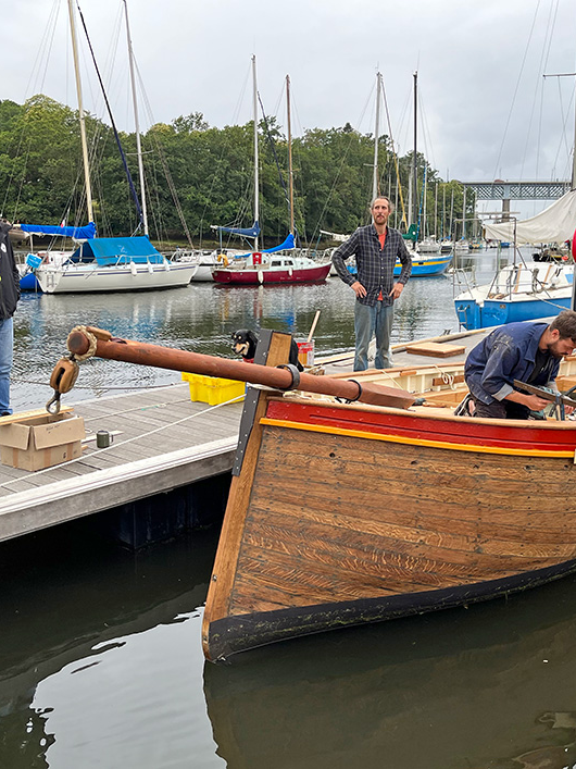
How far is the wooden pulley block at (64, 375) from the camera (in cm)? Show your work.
Edge pixels: (72, 358), (58, 392)
Real span ≈ 15.2 cm
Span in pixels = √((72 − 58)² + (392 − 358)²) = 37 px
Focal length ≈ 750 px
Depth = focal length × real span / span in pixels = 750 × 15.2 / 37 = 308.1 cm
